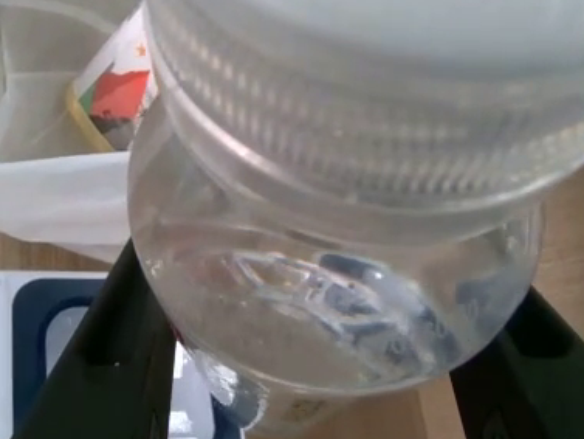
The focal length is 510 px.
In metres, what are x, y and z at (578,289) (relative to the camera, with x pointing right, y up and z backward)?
(0.194, -0.048, -0.358)

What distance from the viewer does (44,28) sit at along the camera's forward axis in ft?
0.938

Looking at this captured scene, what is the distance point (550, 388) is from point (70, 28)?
0.313m

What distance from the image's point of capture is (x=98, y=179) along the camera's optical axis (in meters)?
0.179

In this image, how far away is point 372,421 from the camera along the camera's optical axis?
0.383m

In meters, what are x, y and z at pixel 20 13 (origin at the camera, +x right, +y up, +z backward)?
(-0.154, 0.117, -0.278)

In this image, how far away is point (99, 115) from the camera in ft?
0.878

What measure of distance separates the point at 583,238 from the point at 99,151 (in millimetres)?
322

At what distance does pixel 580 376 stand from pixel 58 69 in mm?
294

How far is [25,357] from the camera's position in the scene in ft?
0.551

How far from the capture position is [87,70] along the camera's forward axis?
267mm

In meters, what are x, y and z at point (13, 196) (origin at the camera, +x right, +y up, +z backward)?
(-0.093, 0.008, -0.161)

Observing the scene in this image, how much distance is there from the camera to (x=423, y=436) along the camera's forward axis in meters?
0.418

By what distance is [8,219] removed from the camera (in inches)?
6.53

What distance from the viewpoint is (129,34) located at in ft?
0.785
